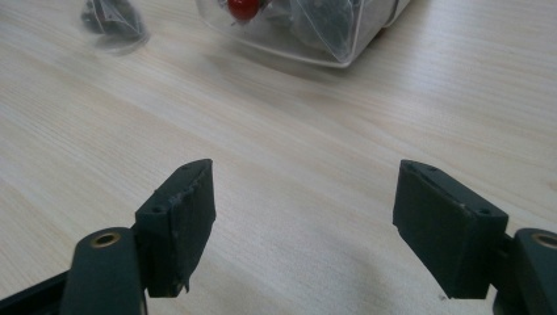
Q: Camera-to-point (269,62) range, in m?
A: The distance between the camera and point (269,62) comes out to 0.218 m.
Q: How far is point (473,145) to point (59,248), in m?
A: Measured point to point, point (473,145) and point (59,248) are 0.223 m apart.
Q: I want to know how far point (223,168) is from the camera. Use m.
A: From the look of it, point (223,168) is 0.159 m from the camera.
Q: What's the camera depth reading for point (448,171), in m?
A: Point (448,171) lies at roughly 0.151 m from the camera.
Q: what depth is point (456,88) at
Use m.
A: The distance between the camera and point (456,88) comes out to 0.191 m.
